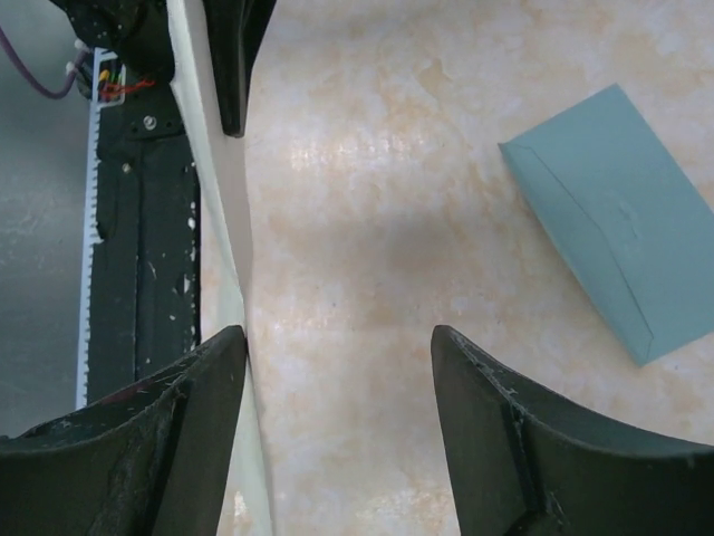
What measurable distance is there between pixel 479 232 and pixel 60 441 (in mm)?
397

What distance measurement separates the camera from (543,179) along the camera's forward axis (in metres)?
0.427

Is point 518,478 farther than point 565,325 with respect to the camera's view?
No

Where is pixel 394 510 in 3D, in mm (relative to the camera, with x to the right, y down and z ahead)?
(31, 204, 403)

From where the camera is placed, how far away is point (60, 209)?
0.515 m

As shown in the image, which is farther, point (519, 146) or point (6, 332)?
point (6, 332)

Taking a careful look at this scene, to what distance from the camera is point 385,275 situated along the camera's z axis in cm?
43.9

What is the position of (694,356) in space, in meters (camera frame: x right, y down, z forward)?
(0.266, 0.070, 0.380)

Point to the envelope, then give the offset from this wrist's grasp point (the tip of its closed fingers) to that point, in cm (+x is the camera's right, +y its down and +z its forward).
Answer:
(636, 222), offset (24.0, -5.9, 25.7)

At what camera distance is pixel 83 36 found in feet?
1.445

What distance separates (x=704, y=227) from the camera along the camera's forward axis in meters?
0.395

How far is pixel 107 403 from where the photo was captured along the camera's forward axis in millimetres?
88

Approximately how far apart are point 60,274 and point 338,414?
329mm

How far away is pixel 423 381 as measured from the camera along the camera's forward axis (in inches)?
16.41

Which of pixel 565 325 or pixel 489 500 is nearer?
pixel 489 500

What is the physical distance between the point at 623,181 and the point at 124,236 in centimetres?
47.5

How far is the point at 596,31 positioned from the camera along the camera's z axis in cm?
44.1

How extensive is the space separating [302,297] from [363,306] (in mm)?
58

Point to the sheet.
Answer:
[219, 222]
